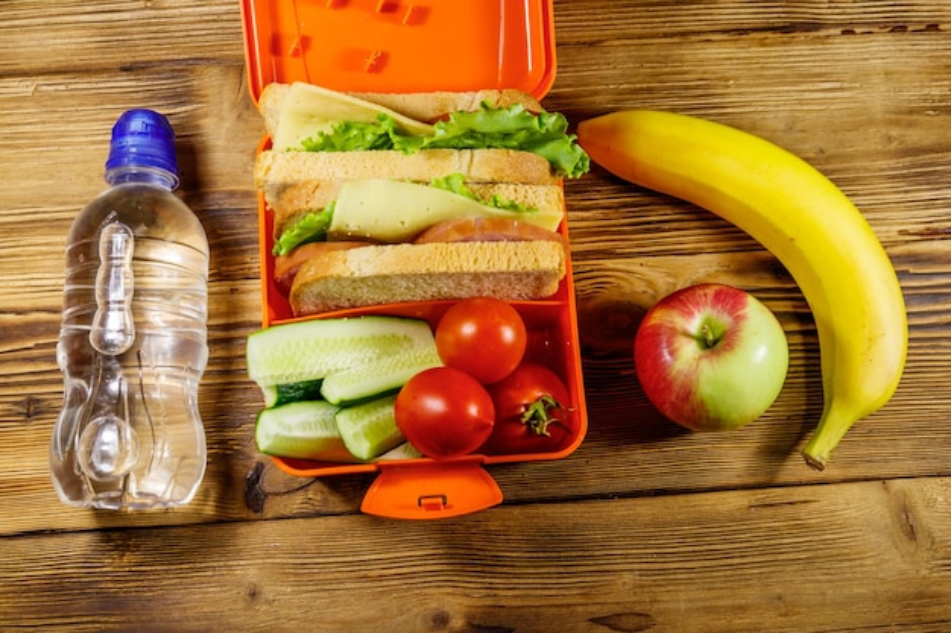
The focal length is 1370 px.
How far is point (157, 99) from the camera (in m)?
0.635
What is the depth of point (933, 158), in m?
0.645
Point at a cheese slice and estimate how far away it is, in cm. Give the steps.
Position in the image: (412, 210)
Endpoints: (333, 213), (561, 213)
Size in the image = 561 - 333 = 228 px
True size: about 9.4 cm
Depth = focal length * true size / size in the image = 1370 * 9.4 / 228 = 56.5 cm
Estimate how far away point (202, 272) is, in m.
0.618
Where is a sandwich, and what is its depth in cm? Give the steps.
Position in the image: (413, 196)
Endpoints: (255, 184), (562, 199)
Size in the image = sqrt((562 - 255)^2 + (199 - 184)^2) = 307 px
True size: about 12.8 cm
Depth = focal length * true size / size in the image = 1370 * 12.8 / 307 = 57.1 cm
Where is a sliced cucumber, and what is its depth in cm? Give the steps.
Position in the image: (328, 346)
Endpoints: (248, 360), (430, 330)
Size in the image = sqrt((430 - 248)^2 + (360 - 330)^2) = 184 px
True size: about 7.6 cm
Depth = focal length * true size / size in the image = 1370 * 7.6 / 184 = 56.6 cm
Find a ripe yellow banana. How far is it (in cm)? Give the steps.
Position in the image: (790, 236)
Endpoints: (657, 111), (900, 378)
Size in the image = sqrt((900 - 657)^2 + (378 - 111)^2) = 361 px
True size: about 16.1 cm
Depth = focal length * true size / size in the image = 1370 * 16.1 / 361 = 61.1 cm
